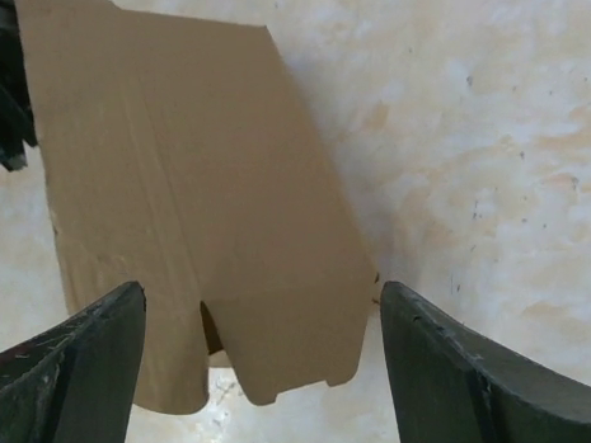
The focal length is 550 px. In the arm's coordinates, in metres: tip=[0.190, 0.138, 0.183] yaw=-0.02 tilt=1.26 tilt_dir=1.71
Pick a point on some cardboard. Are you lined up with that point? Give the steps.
Cardboard: at (200, 210)
Going straight down, the gripper lands at: (406, 357)
Gap right in the picture: about -0.055 m
Gap up in the picture: about 0.050 m
Picture right, in the arm's axes = (cos(yaw), sin(yaw)) = (cos(-0.02), sin(-0.02)) = (1.000, -0.020)
Picture up, in the arm's axes = (-sin(yaw), cos(yaw)) = (0.020, 1.000)
Move = gap right * picture right + gap up * picture up = -0.055 * (1.000, -0.020) + 0.050 * (0.020, 1.000) = (-0.054, 0.051) m
New position = tip + move = (0.190, 0.138) + (-0.054, 0.051) = (0.136, 0.189) m
Length of the move = sqrt((-0.054)^2 + 0.051^2) = 0.074 m
Lined up (within 0.02 m)? 0.074 >= 0.02, so no
